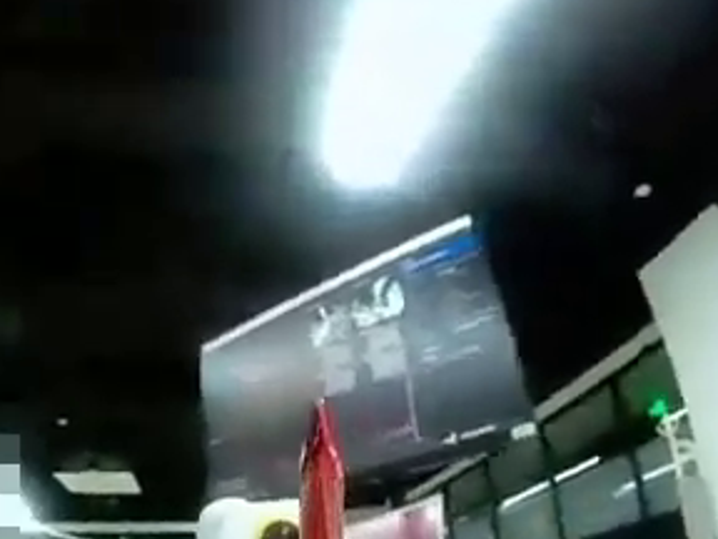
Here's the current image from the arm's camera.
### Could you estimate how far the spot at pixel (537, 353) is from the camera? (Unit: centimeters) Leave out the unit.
355.6

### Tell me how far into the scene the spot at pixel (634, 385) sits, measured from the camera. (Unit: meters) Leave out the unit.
3.458

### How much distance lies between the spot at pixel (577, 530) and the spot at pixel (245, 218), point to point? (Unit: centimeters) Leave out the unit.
344.9

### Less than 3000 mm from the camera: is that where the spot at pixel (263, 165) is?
yes

